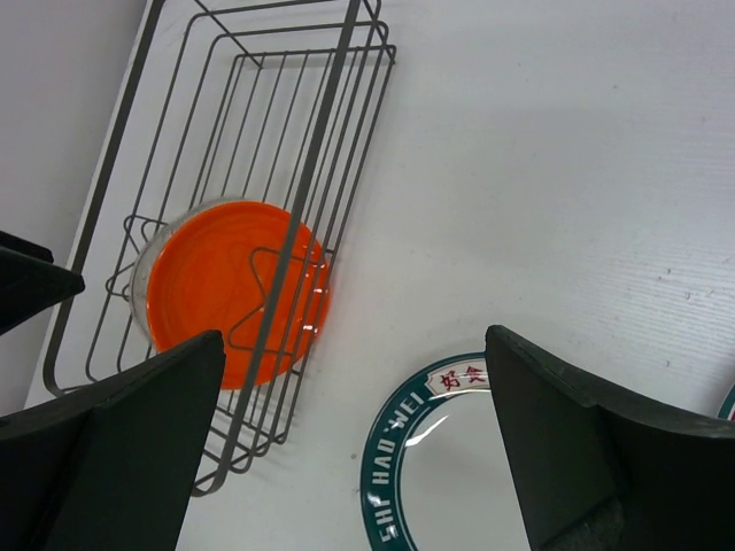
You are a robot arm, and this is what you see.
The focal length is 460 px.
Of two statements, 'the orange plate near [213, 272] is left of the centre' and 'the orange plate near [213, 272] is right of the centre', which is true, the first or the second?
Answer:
The first
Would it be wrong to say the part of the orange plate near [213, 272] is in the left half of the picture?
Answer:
No
